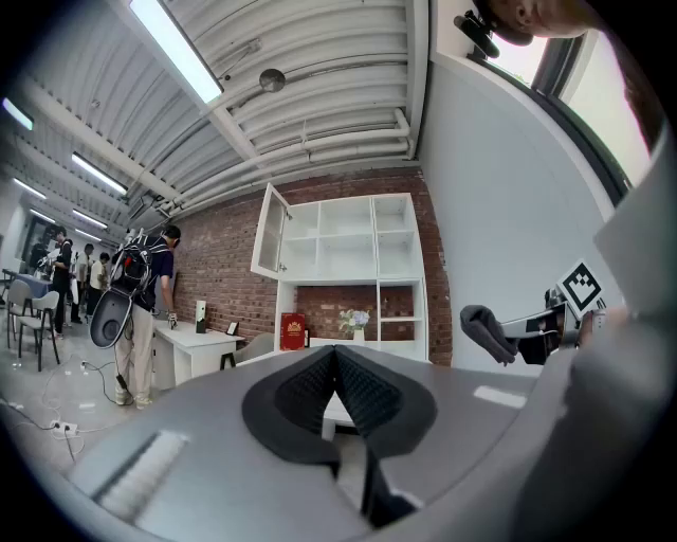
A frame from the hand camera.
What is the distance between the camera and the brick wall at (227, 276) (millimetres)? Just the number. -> 1634
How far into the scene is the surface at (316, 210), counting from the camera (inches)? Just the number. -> 52.1
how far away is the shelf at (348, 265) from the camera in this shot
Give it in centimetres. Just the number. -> 131.1
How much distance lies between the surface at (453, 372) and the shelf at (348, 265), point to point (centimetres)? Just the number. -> 125.4
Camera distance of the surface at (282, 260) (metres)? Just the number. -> 1.177
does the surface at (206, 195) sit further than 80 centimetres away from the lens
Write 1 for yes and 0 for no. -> 1
